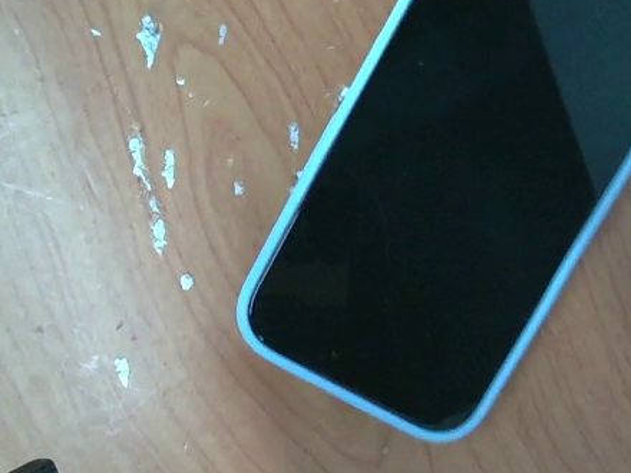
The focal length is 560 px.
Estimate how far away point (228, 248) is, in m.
0.158
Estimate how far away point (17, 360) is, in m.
0.159
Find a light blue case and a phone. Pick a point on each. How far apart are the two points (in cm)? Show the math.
Light blue case: pixel (251, 291), depth ~ 14.7 cm
Phone: pixel (519, 80), depth ~ 14.5 cm
Gap in the image plane ~ 8.9 cm
Depth gap = 14.7 - 14.5 = 0.2 cm
Straight-line distance = sqrt(gap in the image plane**2 + depth gap**2) = sqrt(8.9**2 + 0.2**2) = 8.9 cm
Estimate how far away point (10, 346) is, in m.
0.158
